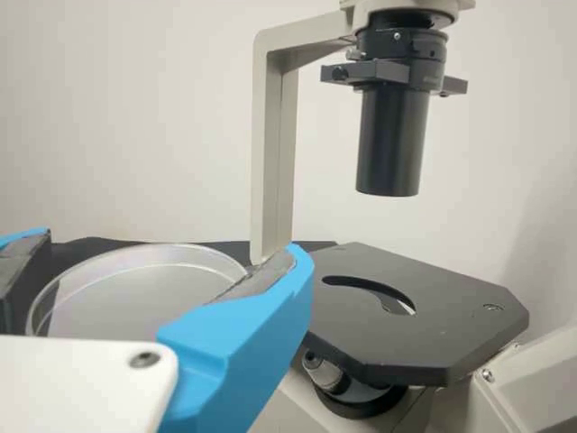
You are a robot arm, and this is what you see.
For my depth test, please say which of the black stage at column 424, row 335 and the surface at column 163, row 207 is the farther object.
Checking the black stage at column 424, row 335 against the surface at column 163, row 207, the farther from the camera turns out to be the surface at column 163, row 207.
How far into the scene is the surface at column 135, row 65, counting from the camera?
The estimated depth of the surface at column 135, row 65 from the camera is 96.4 cm.
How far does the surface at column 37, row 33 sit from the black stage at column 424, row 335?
The distance separating the black stage at column 424, row 335 and the surface at column 37, row 33 is roughly 109.3 cm.
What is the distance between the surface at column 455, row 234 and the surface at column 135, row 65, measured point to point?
The distance separating the surface at column 455, row 234 and the surface at column 135, row 65 is roughly 84.7 cm.
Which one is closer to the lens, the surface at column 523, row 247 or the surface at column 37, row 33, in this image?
Looking at the surface at column 523, row 247 and the surface at column 37, row 33, what sits nearer the lens is the surface at column 523, row 247.
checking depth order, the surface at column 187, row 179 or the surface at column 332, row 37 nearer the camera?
When the surface at column 187, row 179 and the surface at column 332, row 37 are compared by distance to the camera, the closer is the surface at column 332, row 37.
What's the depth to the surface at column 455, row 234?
Along the camera's viewing axis, the surface at column 455, row 234 is 86.1 cm out.
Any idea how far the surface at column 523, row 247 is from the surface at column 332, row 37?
The real-world distance between the surface at column 523, row 247 and the surface at column 332, row 37 is approximately 36.7 cm.
